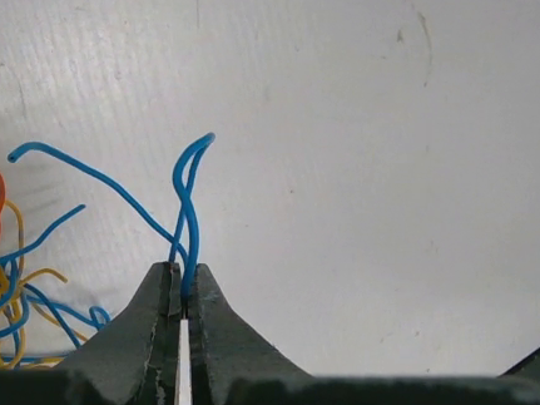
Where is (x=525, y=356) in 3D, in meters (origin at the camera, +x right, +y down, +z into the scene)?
(0.168, 0.103, 0.386)

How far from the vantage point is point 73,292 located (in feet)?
0.65

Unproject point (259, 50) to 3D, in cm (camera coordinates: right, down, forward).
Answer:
(-0.5, -6.1, 22.2)

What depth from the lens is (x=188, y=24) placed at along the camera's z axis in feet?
0.66

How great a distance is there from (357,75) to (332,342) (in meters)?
0.13

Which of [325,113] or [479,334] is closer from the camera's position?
[325,113]

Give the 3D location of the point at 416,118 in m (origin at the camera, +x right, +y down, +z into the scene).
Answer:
(0.071, -0.041, 0.280)

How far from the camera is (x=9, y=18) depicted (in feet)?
0.55

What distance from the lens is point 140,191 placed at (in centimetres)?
20.5

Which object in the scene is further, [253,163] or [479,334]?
[479,334]

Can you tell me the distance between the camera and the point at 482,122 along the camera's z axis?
309 mm

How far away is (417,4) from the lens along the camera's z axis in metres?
0.27

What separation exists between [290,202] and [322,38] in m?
0.07

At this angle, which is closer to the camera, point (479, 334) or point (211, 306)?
point (211, 306)

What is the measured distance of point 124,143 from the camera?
19.8 centimetres

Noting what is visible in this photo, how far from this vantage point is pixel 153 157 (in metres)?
0.20

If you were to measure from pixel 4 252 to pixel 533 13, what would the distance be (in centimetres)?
29.2

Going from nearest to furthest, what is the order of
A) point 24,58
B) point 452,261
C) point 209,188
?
point 24,58 → point 209,188 → point 452,261

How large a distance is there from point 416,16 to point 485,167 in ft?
0.32

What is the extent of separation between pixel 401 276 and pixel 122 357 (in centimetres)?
23.9

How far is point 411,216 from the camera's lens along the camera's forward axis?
11.55 inches

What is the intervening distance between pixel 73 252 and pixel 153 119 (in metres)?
0.06

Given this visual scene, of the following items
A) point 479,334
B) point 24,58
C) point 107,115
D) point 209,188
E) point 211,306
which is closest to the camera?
point 211,306
